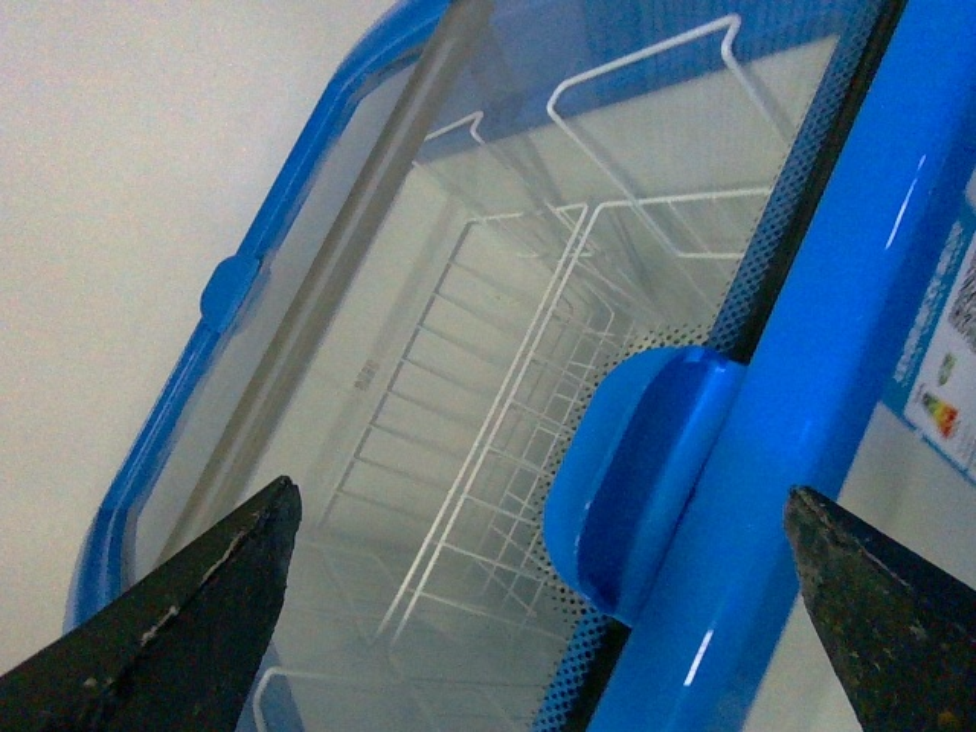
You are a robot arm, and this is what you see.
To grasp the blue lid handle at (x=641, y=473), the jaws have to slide right.
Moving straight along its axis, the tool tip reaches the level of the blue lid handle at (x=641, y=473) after 5 centimetres.
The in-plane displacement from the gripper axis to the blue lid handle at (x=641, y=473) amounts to 3 centimetres to the right and 4 centimetres down.
